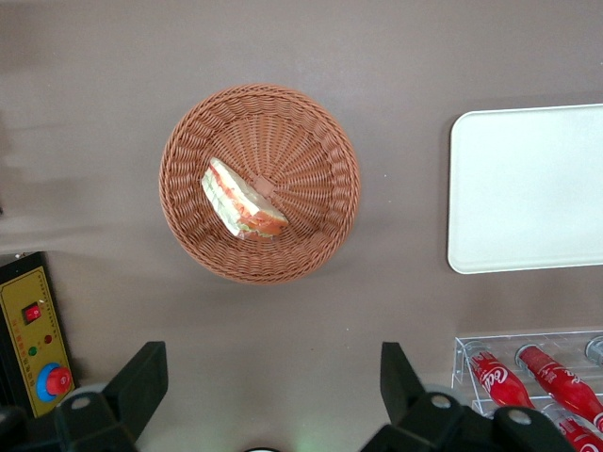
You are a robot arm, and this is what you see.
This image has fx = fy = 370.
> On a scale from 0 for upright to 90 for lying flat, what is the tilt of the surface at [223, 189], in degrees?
41
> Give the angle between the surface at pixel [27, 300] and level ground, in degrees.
89
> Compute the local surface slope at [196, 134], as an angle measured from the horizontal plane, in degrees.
56
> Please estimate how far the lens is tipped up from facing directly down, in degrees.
12
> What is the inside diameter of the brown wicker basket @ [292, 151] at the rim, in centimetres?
27.4
